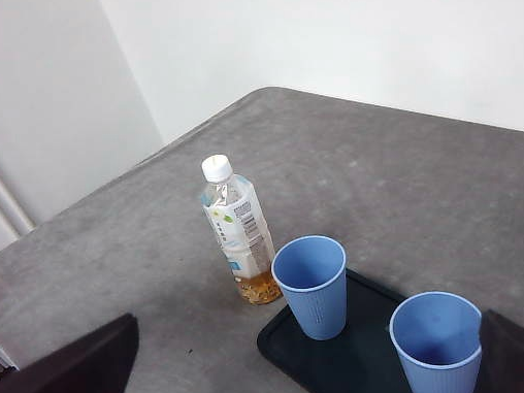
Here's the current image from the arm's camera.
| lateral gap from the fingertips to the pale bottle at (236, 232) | Left by 8.3 cm. |
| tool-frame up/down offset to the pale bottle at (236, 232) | Down by 14.2 cm. |
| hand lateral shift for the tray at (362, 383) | Right by 5.8 cm. |
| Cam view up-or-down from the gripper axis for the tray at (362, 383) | Down. |
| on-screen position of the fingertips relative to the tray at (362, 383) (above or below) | Above. |
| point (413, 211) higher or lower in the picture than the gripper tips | Higher. |
